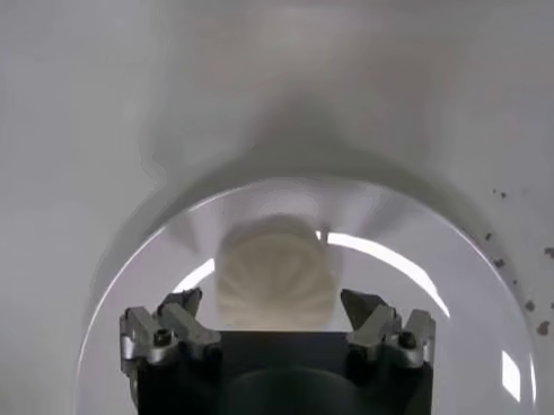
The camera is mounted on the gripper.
[request] Need depth of pixel (346, 276) from the camera.
[A] 0.137 meters
[B] 0.978 meters
[C] 0.508 meters
[D] 0.264 meters
[reply] D
[request] Pixel (102, 282) is less than 0.14 meters from camera, true?
[A] Yes
[B] No
[reply] B
[request] Please estimate how far pixel (346, 276) lies from pixel (466, 342).
[A] 0.097 meters
[B] 0.050 meters
[reply] A
[request] More than 0.4 meters between the camera and pixel (112, 135)?
[A] Yes
[B] No
[reply] B
[request] Distance of pixel (104, 281) from the lens?
[A] 0.265 meters
[B] 0.152 meters
[C] 0.087 meters
[D] 0.460 meters
[reply] A
[request] Estimate the distance that separates pixel (348, 35) and pixel (104, 281).
[A] 0.124 meters
[B] 0.491 meters
[C] 0.246 meters
[D] 0.062 meters
[reply] C
